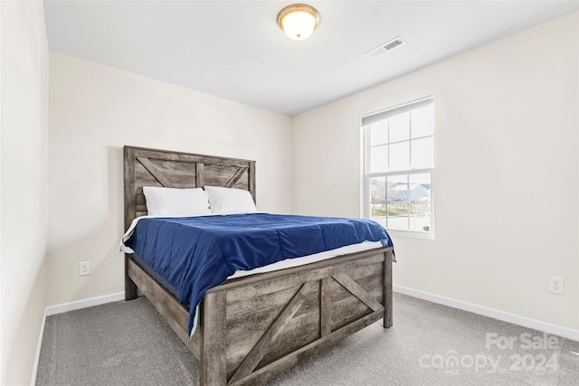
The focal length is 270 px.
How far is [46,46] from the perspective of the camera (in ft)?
7.71

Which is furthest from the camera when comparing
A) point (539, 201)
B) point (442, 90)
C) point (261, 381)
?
point (442, 90)

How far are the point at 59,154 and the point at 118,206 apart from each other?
0.70 meters

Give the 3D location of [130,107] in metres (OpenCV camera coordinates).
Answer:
(-1.75, -0.95, 2.97)

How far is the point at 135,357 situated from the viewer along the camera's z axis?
178 cm

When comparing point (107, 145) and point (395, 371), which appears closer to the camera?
point (395, 371)

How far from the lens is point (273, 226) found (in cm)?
173

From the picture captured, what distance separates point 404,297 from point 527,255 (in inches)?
46.1

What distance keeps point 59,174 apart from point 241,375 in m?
2.51

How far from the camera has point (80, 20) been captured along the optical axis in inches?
83.7

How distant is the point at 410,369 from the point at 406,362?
6cm

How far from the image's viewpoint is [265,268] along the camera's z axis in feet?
4.88

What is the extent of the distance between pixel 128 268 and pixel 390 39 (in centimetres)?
336

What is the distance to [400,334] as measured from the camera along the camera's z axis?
2.07 metres

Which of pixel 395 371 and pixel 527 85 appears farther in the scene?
pixel 527 85

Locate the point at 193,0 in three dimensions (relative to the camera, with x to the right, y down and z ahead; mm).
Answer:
(-683, -1366, 1906)

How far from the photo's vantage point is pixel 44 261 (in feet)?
7.52

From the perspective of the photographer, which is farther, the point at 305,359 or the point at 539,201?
the point at 539,201

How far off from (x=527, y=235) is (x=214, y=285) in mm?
2503

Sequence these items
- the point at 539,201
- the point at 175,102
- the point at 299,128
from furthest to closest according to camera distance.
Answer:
the point at 299,128, the point at 175,102, the point at 539,201

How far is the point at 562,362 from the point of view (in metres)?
1.72

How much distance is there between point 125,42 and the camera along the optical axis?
2418mm

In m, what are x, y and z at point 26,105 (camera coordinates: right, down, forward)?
(-1.32, -0.44, 1.35)
